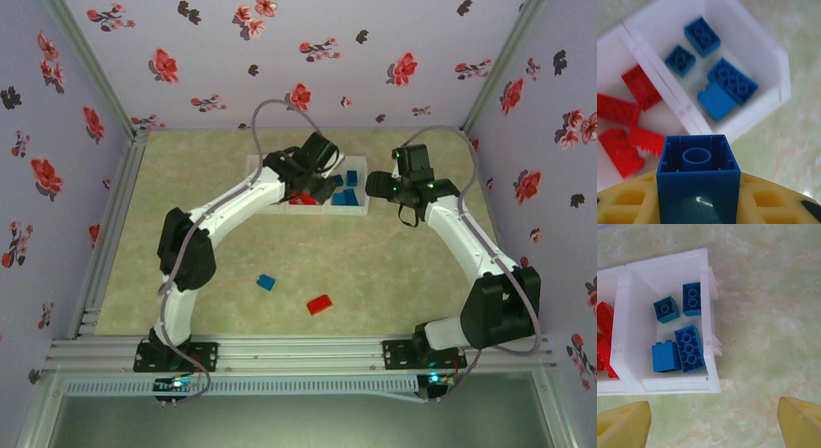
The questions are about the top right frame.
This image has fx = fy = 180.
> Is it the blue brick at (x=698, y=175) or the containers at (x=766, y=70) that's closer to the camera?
Pretty sure it's the blue brick.
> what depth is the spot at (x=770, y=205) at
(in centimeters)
Somewhere near 6.6 cm.
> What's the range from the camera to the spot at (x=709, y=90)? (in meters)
The camera is 0.233 m from the spot at (x=709, y=90).
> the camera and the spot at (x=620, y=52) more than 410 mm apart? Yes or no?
no
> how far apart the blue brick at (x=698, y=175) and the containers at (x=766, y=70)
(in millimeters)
Around 198 mm, point to point.
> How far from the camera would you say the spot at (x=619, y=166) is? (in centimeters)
The spot at (x=619, y=166) sits about 21.7 cm away.
